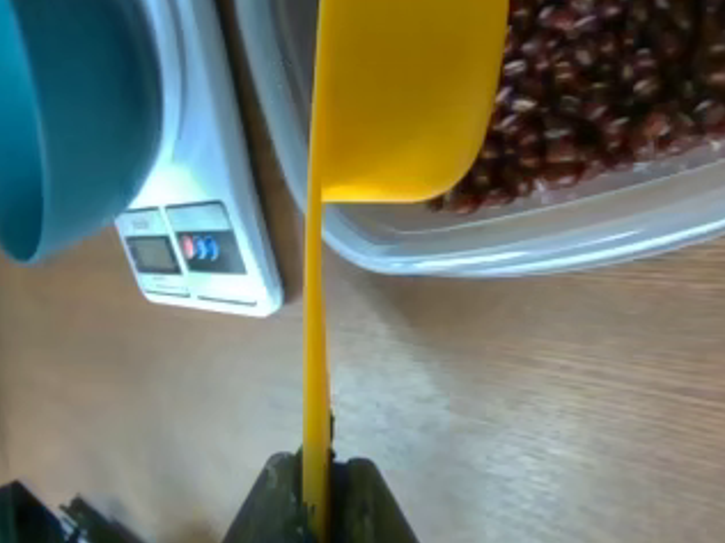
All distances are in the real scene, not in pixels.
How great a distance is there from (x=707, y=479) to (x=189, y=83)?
0.266m

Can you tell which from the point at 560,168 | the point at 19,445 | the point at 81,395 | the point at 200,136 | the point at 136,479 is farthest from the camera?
the point at 19,445

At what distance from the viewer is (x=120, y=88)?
31.6 cm

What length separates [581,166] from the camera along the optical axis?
0.176 m

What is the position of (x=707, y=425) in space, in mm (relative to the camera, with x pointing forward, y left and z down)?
(221, -99, 44)

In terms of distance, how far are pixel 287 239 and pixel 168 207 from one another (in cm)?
8.6

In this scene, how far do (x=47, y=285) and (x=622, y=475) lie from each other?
1.972 ft

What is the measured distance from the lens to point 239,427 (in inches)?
18.01

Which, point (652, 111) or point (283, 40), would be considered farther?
point (283, 40)

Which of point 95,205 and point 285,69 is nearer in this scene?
point 285,69

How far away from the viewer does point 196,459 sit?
1.729 ft

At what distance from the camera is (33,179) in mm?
414

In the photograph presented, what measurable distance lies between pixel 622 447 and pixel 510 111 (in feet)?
0.403

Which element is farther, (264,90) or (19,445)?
(19,445)

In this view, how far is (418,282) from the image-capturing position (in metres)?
0.297

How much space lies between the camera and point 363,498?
0.080 m

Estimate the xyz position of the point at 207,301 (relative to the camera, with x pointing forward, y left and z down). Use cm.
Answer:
(41.4, 8.7, 1.6)

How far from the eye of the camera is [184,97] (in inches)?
13.89

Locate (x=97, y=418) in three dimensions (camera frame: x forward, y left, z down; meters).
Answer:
(0.686, 0.245, 0.135)

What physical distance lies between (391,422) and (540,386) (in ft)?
0.303

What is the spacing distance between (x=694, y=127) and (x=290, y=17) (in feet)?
0.458

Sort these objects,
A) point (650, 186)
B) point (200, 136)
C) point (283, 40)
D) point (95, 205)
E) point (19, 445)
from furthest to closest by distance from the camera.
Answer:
point (19, 445) → point (200, 136) → point (95, 205) → point (283, 40) → point (650, 186)

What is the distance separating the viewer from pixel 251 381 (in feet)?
1.413
